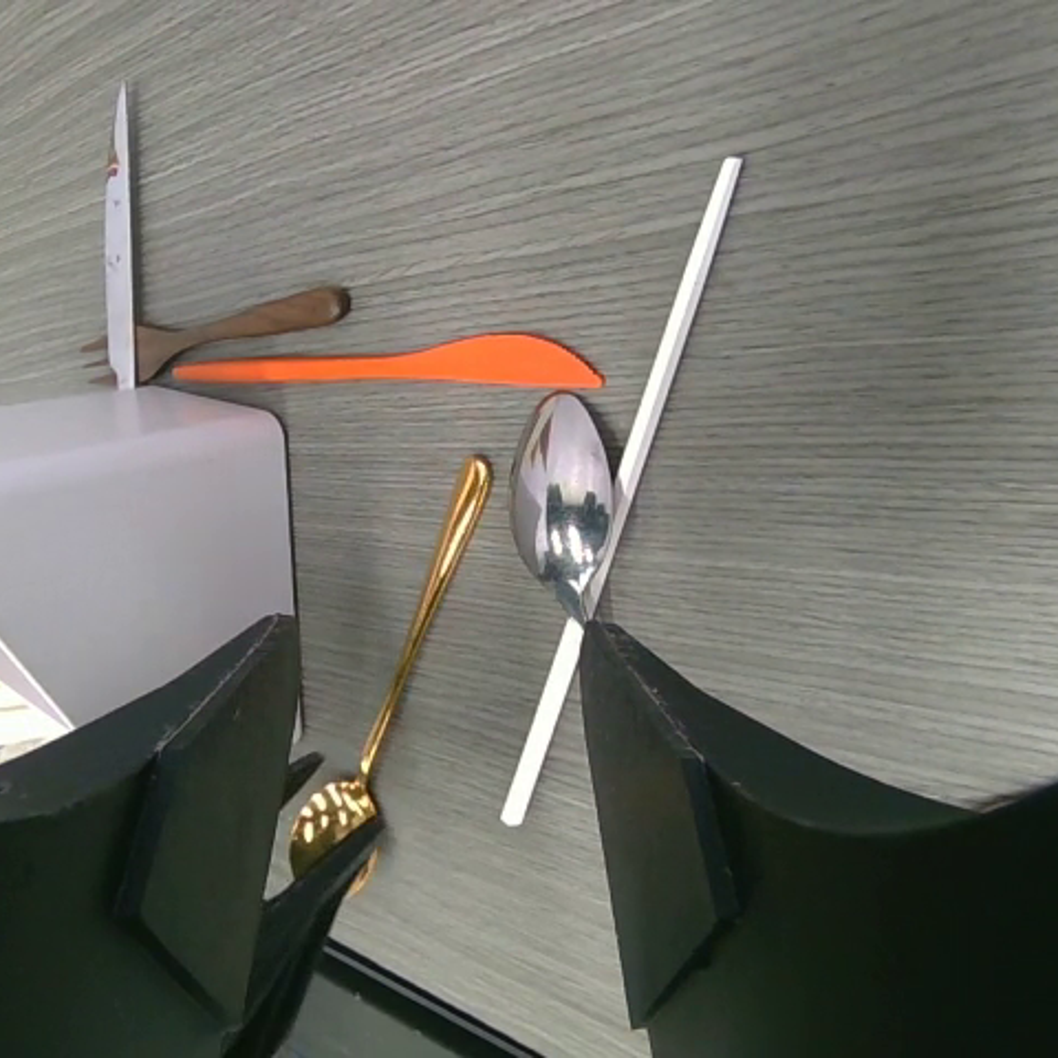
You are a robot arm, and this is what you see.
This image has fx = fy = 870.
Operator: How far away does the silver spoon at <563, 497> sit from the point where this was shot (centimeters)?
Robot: 23 centimeters
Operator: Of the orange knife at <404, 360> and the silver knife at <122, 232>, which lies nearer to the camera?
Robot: The orange knife
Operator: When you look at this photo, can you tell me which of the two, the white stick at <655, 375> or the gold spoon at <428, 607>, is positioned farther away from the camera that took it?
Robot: The gold spoon
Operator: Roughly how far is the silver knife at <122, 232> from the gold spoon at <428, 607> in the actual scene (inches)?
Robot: 8 inches
